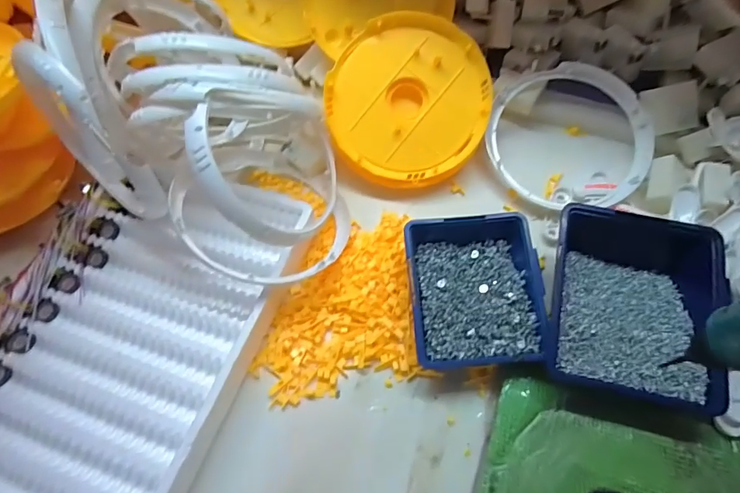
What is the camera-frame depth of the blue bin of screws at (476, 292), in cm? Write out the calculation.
Edges: (476, 216), (476, 366)
Actual span across the view ~ 14.6 cm
Span in pixels = 366 - 216 = 150 px
Focal length ~ 450 px
Distance from the camera = focal length * actual span / span in pixels = 450 * 14.6 / 150 = 43.8 cm
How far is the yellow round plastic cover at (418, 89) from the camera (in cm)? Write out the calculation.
Edges: (406, 10), (405, 190)
Actual span across the view ~ 20.6 cm
Span in pixels = sqrt((406 - 405)**2 + (190 - 10)**2) = 180 px
Distance from the camera = focal length * actual span / span in pixels = 450 * 20.6 / 180 = 51.5 cm
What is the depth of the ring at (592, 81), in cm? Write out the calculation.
Edges: (485, 137), (655, 137)
Actual span across the view ~ 19.9 cm
Span in pixels = 655 - 485 = 170 px
Distance from the camera = focal length * actual span / span in pixels = 450 * 19.9 / 170 = 52.7 cm
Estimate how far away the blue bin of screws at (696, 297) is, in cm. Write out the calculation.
Edges: (640, 214), (640, 399)
Actual span across the view ~ 17.3 cm
Span in pixels = 399 - 214 = 185 px
Distance from the camera = focal length * actual span / span in pixels = 450 * 17.3 / 185 = 42.1 cm
